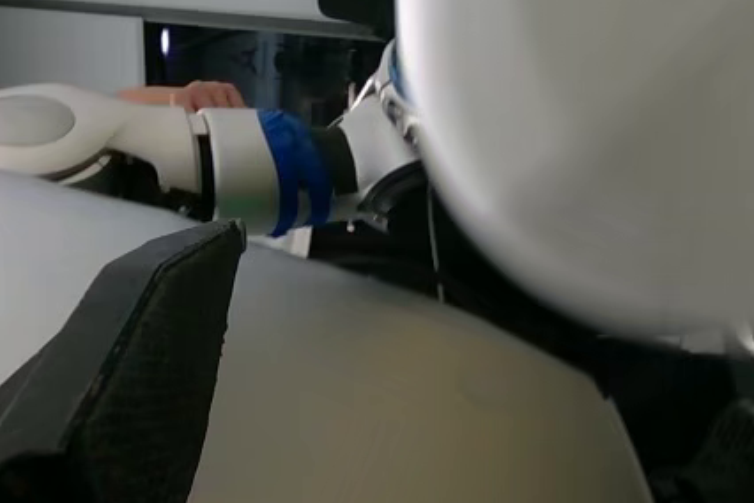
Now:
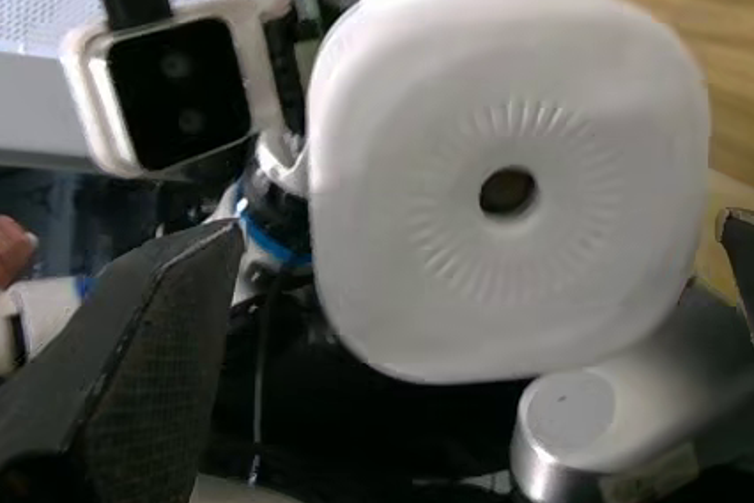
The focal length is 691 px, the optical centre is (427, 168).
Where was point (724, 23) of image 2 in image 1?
out of view
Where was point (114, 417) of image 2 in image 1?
on the gripper
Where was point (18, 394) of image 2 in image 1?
on the gripper
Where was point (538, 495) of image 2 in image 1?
out of view
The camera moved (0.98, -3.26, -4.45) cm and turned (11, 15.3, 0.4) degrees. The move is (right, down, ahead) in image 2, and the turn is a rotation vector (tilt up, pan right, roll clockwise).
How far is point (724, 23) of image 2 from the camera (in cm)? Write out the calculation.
Match in image 1: out of view, so can't triangulate
Depth: about 34.3 cm
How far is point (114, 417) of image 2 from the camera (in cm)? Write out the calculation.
Match in image 1: it moves with the camera, so can't triangulate
Depth: about 6.2 cm
